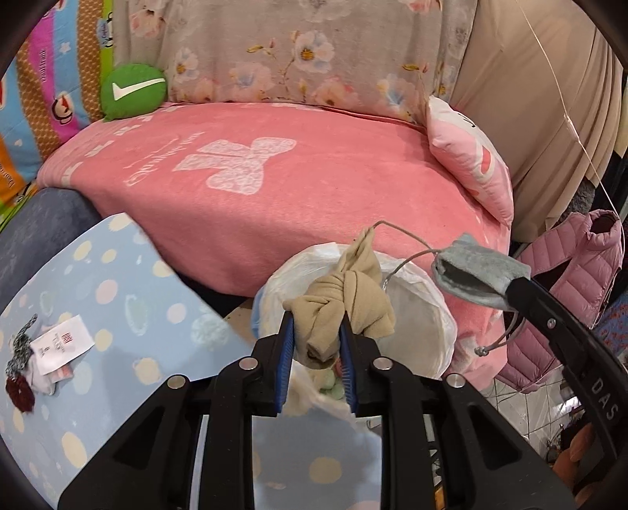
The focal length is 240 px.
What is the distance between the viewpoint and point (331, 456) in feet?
0.610

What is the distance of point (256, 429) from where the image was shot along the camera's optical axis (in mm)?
197

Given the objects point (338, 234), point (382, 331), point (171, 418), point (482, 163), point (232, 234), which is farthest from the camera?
point (482, 163)

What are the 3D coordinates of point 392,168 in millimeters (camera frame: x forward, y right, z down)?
(526, 183, -205)

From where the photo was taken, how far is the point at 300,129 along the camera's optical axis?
631 millimetres

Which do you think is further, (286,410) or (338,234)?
(338,234)

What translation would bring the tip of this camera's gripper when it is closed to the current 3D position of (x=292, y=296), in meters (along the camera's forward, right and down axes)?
(0.220, -0.033, 0.026)

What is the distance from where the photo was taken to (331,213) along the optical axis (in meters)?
0.390

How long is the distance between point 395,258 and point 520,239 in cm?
92.7

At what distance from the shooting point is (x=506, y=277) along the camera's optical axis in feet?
0.364

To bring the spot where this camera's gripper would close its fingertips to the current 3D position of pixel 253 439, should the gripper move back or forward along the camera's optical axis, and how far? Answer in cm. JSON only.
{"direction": "forward", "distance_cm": 5.9}

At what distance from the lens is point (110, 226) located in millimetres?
357

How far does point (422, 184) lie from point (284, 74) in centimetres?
68.1

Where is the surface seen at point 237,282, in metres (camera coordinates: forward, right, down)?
(0.468, -0.155, 0.055)

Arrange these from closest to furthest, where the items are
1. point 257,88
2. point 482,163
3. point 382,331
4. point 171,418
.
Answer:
point 171,418 → point 382,331 → point 482,163 → point 257,88

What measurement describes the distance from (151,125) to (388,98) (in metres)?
0.868

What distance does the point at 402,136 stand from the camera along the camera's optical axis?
70.7 centimetres

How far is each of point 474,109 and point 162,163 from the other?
101.2cm

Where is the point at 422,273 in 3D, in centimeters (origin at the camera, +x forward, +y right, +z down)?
(34.0, 16.4, 2.8)

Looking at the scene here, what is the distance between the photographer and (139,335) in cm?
23.8

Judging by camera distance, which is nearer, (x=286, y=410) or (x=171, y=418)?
(x=171, y=418)

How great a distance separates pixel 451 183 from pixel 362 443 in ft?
2.030

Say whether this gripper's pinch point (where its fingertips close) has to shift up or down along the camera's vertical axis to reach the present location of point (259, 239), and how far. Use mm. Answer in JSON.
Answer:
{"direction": "up", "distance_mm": 60}

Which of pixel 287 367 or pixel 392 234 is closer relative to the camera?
pixel 287 367

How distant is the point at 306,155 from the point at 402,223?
26.8cm

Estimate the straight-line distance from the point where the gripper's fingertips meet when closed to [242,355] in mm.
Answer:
170

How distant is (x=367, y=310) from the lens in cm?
13.4
